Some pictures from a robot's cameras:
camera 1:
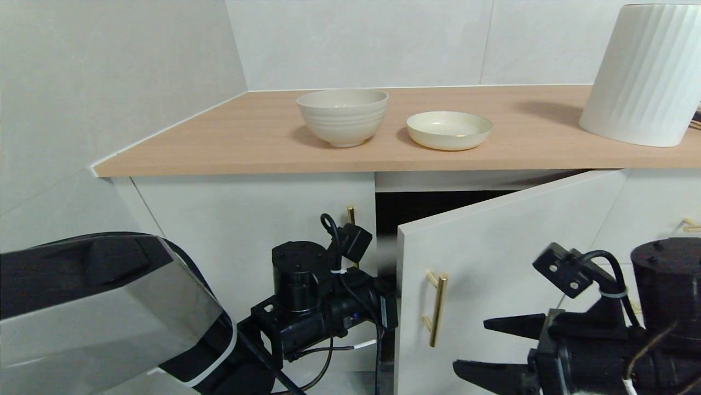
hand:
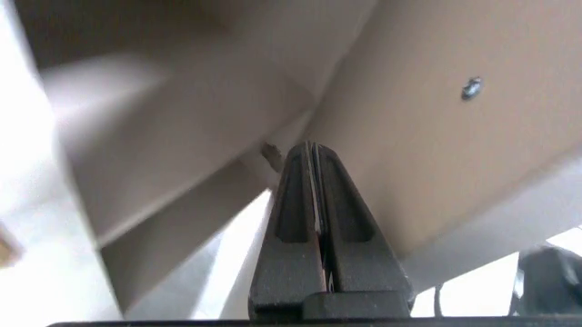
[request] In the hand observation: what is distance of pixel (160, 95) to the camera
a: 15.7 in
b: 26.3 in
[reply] a: 15.7 in
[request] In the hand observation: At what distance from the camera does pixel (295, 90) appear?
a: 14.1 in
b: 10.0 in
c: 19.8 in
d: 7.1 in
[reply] c: 19.8 in
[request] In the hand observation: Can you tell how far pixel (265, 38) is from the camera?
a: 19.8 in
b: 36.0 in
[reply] a: 19.8 in
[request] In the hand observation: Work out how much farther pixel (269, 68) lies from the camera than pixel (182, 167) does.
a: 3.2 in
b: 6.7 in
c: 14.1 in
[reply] b: 6.7 in
